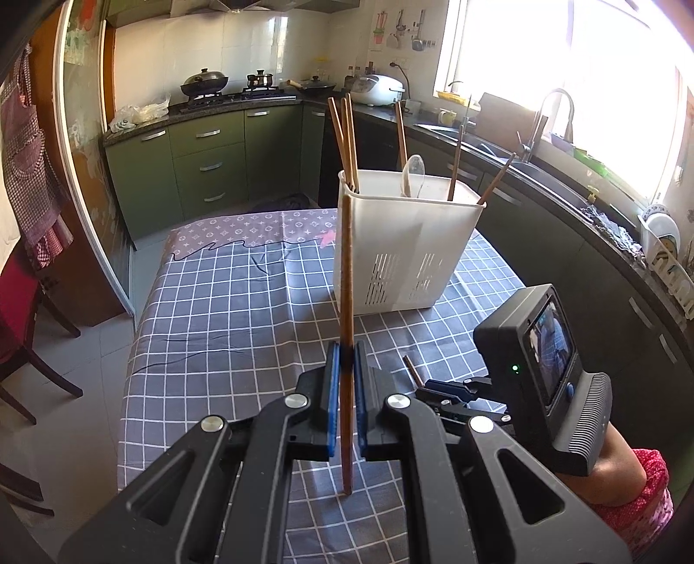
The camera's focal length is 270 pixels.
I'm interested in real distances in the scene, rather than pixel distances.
distance from the spot at pixel (563, 361) to the spot at pixel (188, 340)? -> 34.8 cm
Compare the depth of the spot at pixel (441, 391) and the spot at pixel (428, 67); which is closer to the camera? -> the spot at pixel (441, 391)
What's the camera's distance to the spot at pixel (563, 361)? -> 11.9 cm
Estimate how far the spot at pixel (165, 171) lies from the spot at pixel (435, 246) in the physical scene. -> 161.1 cm
What is the depth value of the spot at pixel (188, 340)? -> 26.4 cm
